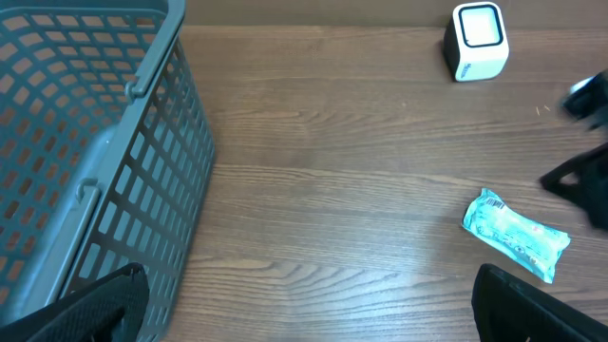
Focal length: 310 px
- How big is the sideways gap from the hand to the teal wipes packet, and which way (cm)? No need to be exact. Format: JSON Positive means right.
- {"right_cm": 30}
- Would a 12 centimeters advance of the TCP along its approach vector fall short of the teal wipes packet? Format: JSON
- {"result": true}
